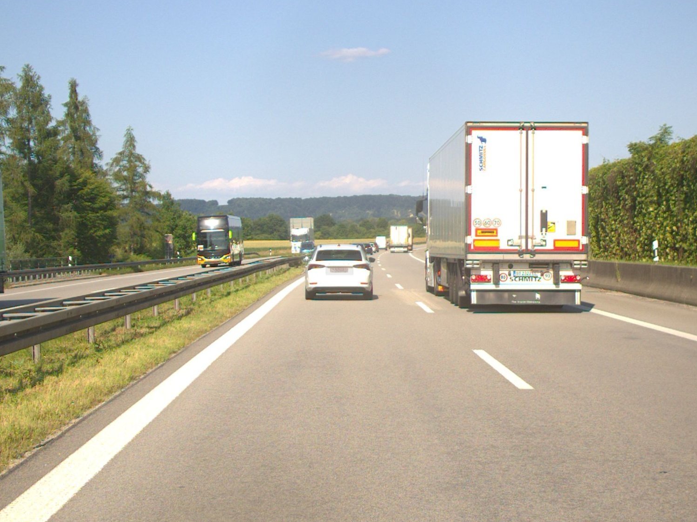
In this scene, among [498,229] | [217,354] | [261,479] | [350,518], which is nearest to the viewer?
[350,518]

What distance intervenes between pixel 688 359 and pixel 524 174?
42.0 ft

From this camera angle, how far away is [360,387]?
649 inches

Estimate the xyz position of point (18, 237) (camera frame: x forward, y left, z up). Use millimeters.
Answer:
(46707, 9642, 686)

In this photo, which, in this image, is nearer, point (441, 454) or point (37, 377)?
point (441, 454)

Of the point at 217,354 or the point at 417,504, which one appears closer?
the point at 417,504

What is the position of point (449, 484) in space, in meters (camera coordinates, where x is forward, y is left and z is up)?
(10.02, -0.63, -1.39)

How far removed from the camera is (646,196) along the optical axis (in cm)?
5530

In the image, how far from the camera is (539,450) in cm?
1157

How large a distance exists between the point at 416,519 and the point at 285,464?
218cm

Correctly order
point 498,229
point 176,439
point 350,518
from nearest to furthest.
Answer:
point 350,518 < point 176,439 < point 498,229

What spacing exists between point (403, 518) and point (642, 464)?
2691mm

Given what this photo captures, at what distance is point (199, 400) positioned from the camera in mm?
15064

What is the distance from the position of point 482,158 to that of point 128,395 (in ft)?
58.9

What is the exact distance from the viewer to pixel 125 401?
14882mm

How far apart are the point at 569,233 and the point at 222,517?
969 inches

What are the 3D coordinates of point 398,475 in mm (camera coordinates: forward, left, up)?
(10335, -324, -1377)

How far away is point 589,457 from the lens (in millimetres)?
11211

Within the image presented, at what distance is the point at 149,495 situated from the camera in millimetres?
9413

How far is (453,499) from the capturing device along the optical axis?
9.38 m

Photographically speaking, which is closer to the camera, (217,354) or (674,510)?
(674,510)

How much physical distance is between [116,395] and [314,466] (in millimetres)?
4796

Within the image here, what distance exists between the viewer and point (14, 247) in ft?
152
